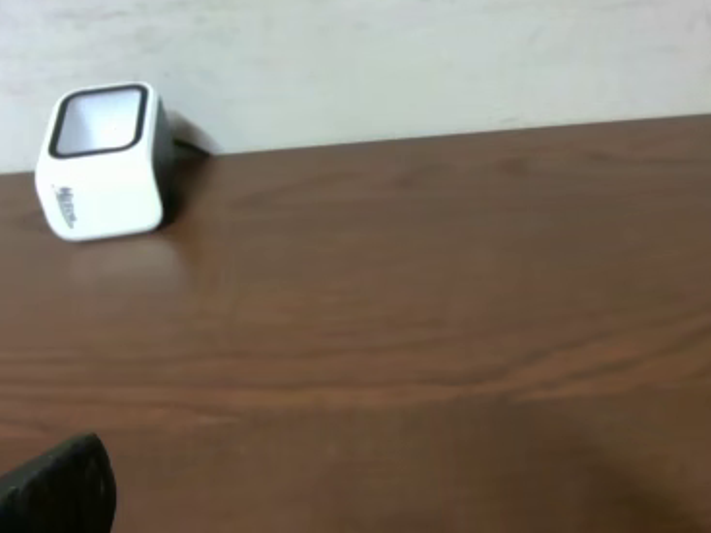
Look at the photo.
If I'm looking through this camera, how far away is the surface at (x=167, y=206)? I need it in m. approx. 0.530m
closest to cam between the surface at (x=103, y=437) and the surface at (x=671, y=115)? the surface at (x=103, y=437)
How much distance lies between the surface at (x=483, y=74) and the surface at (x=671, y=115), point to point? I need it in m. approx. 0.178m
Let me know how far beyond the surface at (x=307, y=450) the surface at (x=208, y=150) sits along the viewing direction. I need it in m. approx. 0.304m
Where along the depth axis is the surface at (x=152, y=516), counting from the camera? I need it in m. approx. 0.292m
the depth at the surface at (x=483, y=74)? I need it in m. approx. 0.542m
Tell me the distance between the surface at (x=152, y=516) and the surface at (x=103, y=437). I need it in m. approx. 0.064m
